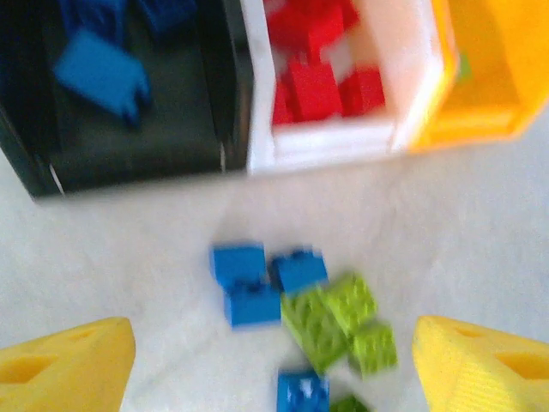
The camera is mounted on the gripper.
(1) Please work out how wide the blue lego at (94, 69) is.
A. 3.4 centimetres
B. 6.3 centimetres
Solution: A
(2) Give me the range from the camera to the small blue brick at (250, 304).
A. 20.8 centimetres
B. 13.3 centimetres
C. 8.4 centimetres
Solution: A
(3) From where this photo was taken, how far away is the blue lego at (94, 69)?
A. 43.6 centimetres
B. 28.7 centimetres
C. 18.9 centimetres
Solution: C
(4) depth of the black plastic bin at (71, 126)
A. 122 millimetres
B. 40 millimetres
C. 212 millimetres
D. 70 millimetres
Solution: C
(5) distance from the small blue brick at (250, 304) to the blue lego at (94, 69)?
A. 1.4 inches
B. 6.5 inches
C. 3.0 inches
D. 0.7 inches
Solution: B
